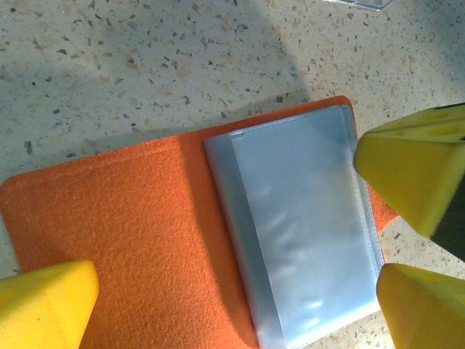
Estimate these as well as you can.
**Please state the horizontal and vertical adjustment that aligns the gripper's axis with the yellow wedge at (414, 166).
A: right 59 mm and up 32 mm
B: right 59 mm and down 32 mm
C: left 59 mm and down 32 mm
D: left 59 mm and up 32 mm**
A

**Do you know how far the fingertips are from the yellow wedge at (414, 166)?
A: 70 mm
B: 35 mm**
A

